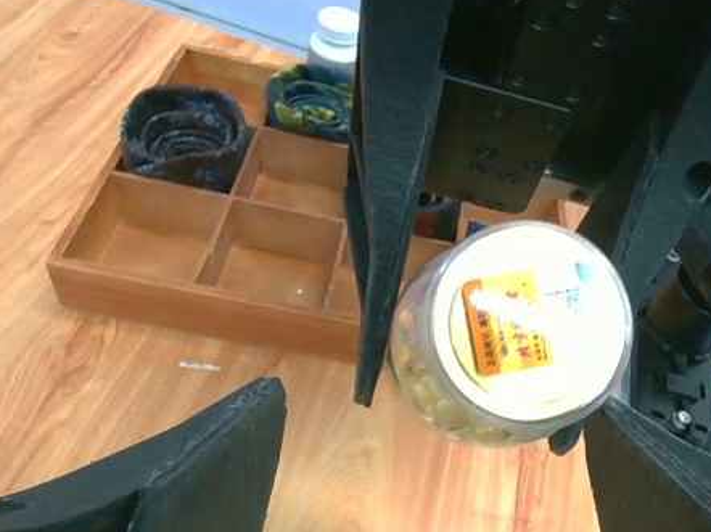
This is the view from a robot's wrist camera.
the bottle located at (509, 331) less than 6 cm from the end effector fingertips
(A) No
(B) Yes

(B) Yes

